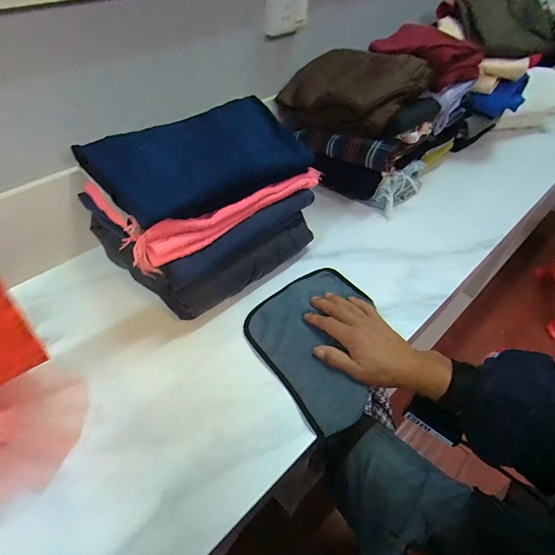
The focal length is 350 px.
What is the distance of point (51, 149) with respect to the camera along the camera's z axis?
1.706 feet

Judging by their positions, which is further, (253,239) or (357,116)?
(357,116)

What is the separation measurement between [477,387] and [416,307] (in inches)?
6.43

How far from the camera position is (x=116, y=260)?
586mm

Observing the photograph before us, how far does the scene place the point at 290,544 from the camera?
1.846ft

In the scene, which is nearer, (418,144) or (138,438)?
(138,438)

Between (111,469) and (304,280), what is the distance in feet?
1.190

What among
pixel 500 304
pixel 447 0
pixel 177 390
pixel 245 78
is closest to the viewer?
pixel 177 390

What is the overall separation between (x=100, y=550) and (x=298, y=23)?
0.836 meters

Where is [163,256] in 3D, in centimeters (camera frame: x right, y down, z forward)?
(-14.4, -2.6, 44.2)

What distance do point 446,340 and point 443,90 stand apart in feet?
3.592

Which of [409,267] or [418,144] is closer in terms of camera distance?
[409,267]

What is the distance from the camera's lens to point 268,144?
531 millimetres

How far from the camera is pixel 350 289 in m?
0.563

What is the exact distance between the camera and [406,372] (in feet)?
1.429

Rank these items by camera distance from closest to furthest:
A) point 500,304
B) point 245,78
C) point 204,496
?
point 204,496, point 245,78, point 500,304

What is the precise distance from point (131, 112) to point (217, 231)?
0.866 feet

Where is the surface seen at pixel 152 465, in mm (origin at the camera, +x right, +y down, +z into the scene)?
(-141, 213, 397)

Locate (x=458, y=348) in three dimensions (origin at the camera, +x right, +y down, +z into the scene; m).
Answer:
(0.769, 0.302, 1.497)

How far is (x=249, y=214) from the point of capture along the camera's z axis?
50.5cm

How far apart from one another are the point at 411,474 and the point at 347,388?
0.869ft

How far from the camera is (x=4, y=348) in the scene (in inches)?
14.51

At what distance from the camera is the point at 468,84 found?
71.6 centimetres
